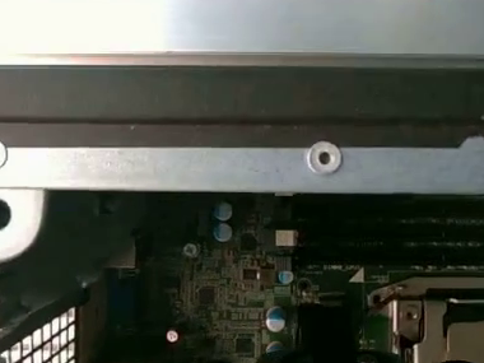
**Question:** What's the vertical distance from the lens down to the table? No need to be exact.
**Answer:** The camera is at 10 in.

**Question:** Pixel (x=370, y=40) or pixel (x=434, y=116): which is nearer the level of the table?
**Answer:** Pixel (x=370, y=40) is lower.

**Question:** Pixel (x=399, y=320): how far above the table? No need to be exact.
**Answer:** Its height is 1 in.

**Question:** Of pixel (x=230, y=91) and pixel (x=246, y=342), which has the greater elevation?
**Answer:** Pixel (x=230, y=91) is higher.

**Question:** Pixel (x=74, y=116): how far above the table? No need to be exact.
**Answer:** Its height is 7 in.

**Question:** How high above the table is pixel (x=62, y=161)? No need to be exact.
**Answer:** Its height is 7 in.

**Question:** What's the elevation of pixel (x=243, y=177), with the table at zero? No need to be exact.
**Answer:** It's 7 in up.

